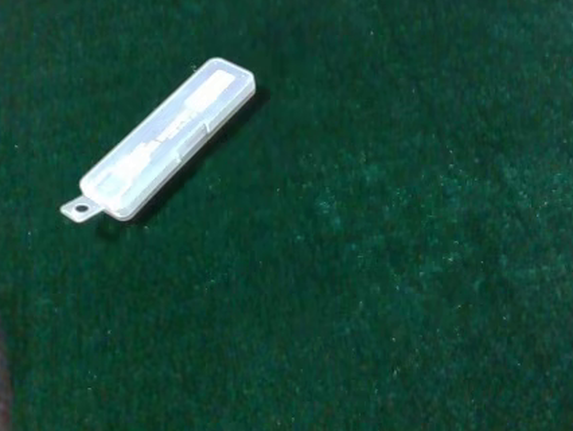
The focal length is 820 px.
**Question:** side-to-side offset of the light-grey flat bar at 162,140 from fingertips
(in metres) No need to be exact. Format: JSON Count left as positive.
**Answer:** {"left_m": 0.07}

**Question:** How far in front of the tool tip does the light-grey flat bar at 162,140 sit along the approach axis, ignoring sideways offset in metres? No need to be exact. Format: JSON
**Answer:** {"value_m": 0.35}

